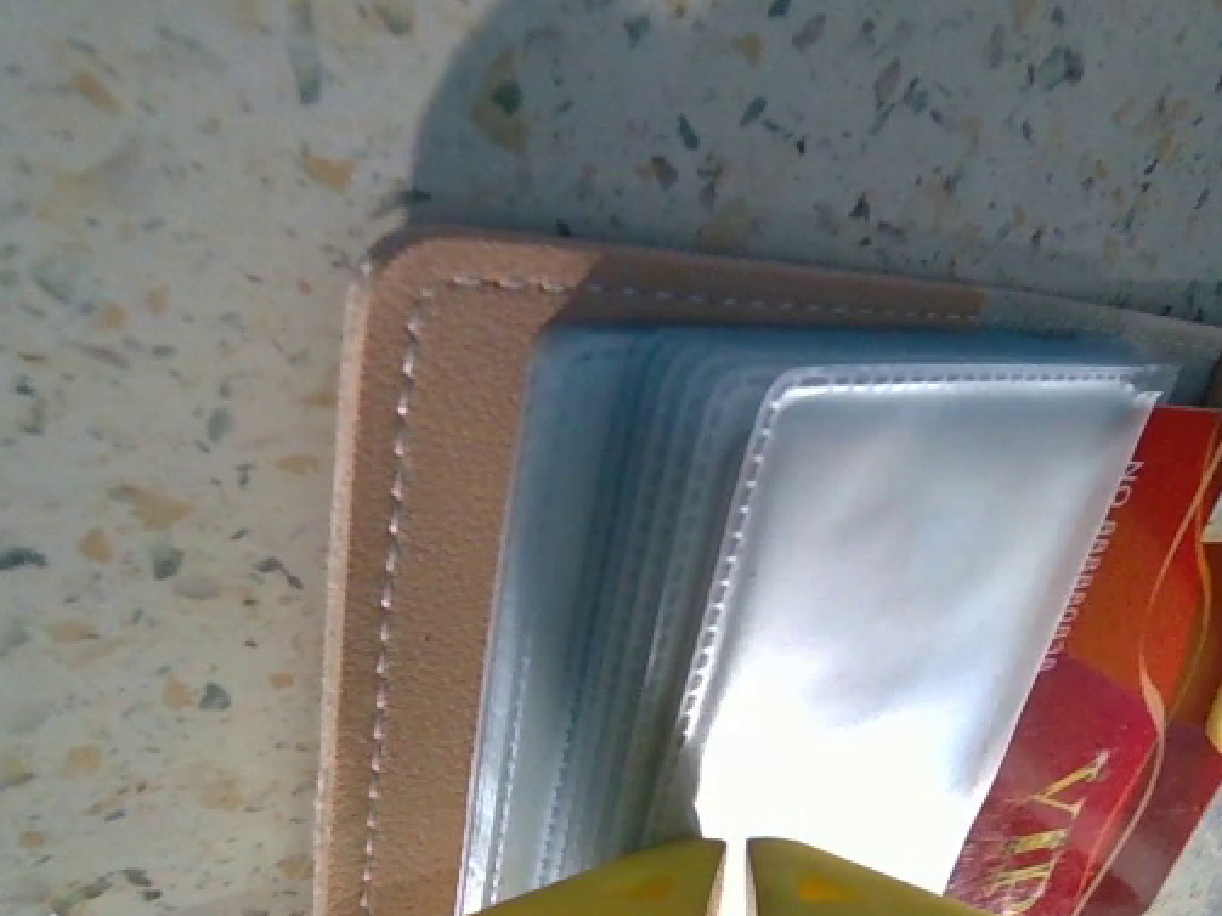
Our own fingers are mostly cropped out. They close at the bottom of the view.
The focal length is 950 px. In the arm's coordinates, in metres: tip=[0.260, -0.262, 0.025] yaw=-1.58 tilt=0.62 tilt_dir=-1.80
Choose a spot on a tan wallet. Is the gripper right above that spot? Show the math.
Tan wallet: at (450, 307)
Going straight down, the gripper lands at: (648, 783)
Offset right in the image ≈ -0.014 m
Offset up in the image ≈ 0.058 m
Image right, in the arm's axes = (cos(yaw), sin(yaw)) = (cos(-1.58), sin(-1.58)) = (-0.009, -1.000)
Image up, in the arm's axes = (-sin(yaw), cos(yaw)) = (1.000, -0.009)
Move = offset right × image right + offset up × image up = -0.014 × (-0.009, -1.000) + 0.058 × (1.000, -0.009) = (0.058, 0.013) m
New position = tip + move = (0.260, -0.262) + (0.058, 0.013) = (0.318, -0.249) m
Distance to move = √(0.058² + 0.013²) = 0.059 m
Lined up (within 0.02 m)? 0.059 ≥ 0.02, so no
